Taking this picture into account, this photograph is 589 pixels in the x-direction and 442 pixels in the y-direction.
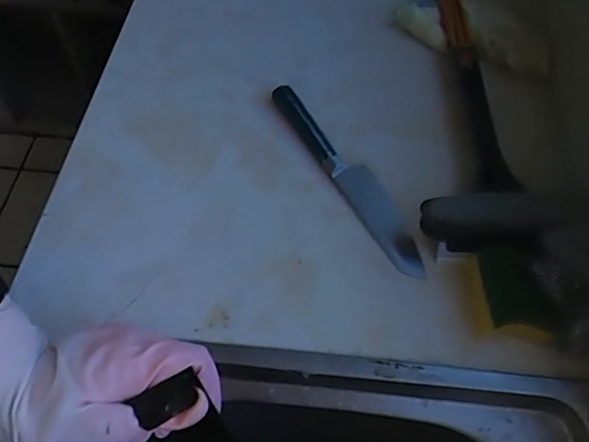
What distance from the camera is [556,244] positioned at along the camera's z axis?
0.420m

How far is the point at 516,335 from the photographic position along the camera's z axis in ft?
1.322

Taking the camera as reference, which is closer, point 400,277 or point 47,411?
point 47,411

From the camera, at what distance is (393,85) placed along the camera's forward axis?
2.080 feet

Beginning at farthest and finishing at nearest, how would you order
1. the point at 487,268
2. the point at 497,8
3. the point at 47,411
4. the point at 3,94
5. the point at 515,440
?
the point at 3,94 → the point at 497,8 → the point at 487,268 → the point at 515,440 → the point at 47,411

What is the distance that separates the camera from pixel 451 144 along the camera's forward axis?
1.780 feet

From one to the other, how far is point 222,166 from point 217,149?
22 millimetres

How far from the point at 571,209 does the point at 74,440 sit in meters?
0.391

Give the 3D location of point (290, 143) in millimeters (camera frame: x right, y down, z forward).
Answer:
(-4, -76, 518)

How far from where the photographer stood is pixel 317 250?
459 millimetres

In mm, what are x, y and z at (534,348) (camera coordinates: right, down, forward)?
(184, 98, 403)

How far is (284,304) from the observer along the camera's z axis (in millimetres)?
425

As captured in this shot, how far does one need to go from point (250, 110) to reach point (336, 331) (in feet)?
0.814

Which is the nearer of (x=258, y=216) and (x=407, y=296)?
(x=407, y=296)

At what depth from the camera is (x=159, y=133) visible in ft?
1.742

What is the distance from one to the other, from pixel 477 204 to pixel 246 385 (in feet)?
0.786

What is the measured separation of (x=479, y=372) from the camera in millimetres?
400

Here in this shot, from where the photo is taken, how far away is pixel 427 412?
400 millimetres

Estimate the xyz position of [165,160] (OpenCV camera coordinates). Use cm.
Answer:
(-12.6, -6.0, 51.5)

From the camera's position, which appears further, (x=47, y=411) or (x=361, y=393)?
(x=361, y=393)

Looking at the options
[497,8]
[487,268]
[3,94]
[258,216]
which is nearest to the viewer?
[487,268]

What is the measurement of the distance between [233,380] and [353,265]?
0.139m

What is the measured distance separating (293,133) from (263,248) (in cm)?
13.1
